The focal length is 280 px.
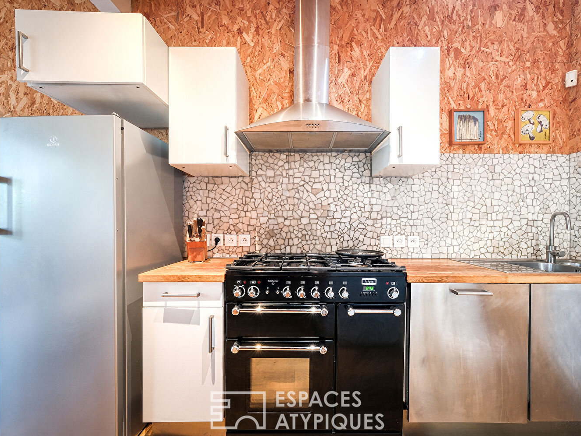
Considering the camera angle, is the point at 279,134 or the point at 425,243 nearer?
the point at 279,134

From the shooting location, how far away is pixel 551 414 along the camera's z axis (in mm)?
1643

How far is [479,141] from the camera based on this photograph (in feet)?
7.57

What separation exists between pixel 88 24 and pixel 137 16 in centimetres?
29

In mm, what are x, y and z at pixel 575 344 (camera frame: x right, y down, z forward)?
(1678, 747, 1625)

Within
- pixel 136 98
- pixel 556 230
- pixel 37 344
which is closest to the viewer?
pixel 37 344

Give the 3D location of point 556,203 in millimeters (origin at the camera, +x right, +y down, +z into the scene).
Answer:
(2236, -118, 2299)

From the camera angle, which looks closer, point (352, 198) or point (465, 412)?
point (465, 412)

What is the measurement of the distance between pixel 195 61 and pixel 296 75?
747 mm

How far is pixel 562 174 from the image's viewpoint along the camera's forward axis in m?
2.29

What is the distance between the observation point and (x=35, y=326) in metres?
1.60

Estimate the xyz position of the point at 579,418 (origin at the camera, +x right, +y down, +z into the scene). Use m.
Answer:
(1.71, 1.18, 1.64)

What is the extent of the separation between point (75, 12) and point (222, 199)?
1.46 m

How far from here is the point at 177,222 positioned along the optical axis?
231cm

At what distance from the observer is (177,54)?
1921 millimetres

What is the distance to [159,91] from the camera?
6.16ft

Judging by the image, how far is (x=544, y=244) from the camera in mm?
2321

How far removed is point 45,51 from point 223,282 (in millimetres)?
1742

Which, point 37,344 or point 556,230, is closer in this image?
point 37,344

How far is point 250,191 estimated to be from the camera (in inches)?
94.7

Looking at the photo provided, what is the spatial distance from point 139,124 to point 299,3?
1.63 m

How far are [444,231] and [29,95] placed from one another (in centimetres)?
369

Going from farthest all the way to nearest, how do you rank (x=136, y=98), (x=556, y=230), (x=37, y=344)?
(x=556, y=230) → (x=136, y=98) → (x=37, y=344)
